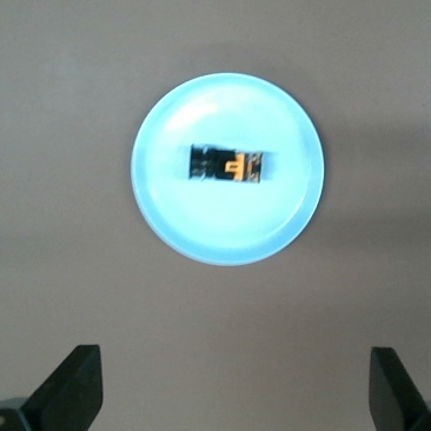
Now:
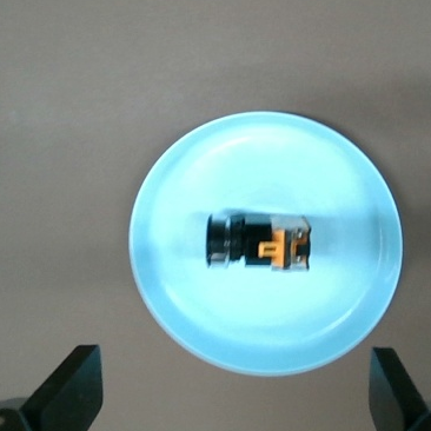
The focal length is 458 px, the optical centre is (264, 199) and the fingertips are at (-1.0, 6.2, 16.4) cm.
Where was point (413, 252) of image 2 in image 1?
[332, 178]
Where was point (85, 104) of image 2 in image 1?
[103, 62]
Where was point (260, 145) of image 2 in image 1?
[229, 98]
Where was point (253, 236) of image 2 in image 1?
[222, 157]
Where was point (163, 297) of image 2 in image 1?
[155, 206]
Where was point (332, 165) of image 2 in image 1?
[279, 115]
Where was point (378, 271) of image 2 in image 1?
[307, 190]
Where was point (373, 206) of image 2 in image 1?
[306, 145]
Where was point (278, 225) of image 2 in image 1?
[240, 151]
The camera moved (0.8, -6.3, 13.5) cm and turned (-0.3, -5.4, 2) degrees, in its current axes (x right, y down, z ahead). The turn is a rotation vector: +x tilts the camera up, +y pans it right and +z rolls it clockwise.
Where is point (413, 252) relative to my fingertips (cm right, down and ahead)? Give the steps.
In image 1: (332, 178)
Lens distortion: small
With the camera's turn undone = (332, 178) rotated by (0.3, 5.4, -2) degrees = (376, 172)
Disparity in y = 172 - 252 = -80 px
Pixels from centre = 172 - 199 = -27 px
Depth = (focal length * move down - pixels from centre * move ahead) / disparity = (458 * (-6.3) - (-27) * 13.5) / (-80) = (-2885.4 - (-364.5)) / (-80) = -2520.9 / (-80) = 31.5 cm
Right of the camera = (x - centre x) * depth / focal length = (413 - 264) * 31.5 / 458 = 10.2 cm
Down from the camera = (y - centre y) * depth / focal length = (252 - 199) * 31.5 / 458 = 3.6 cm
Offset = (right, down, depth) - fingertips = (10.2, 3.6, 31.5) - (-1.0, 6.2, 16.4) = (11.2, -2.6, 15.1) cm
Is that point where the fingertips would close? no
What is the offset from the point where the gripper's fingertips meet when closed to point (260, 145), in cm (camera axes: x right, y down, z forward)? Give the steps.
In image 1: (229, 98)
Lens distortion: small
With the camera's turn undone = (229, 98) rotated by (0.3, 5.4, -2) degrees = (269, 96)
Disparity in y = 96 - 145 = -49 px
Pixels from centre = 96 - 199 = -103 px
Depth = (focal length * move down - pixels from centre * move ahead) / disparity = (458 * (-6.3) - (-103) * 13.5) / (-49) = (-2885.4 - (-1390.5)) / (-49) = -1494.9 / (-49) = 30.5 cm
Right of the camera = (x - centre x) * depth / focal length = (260 - 264) * 30.5 / 458 = -0.3 cm
Down from the camera = (y - centre y) * depth / focal length = (145 - 199) * 30.5 / 458 = -3.6 cm
Offset = (right, down, depth) - fingertips = (-0.3, -3.6, 30.5) - (-1.0, 6.2, 16.4) = (0.7, -9.8, 14.1) cm
Is that point where the fingertips would close? no
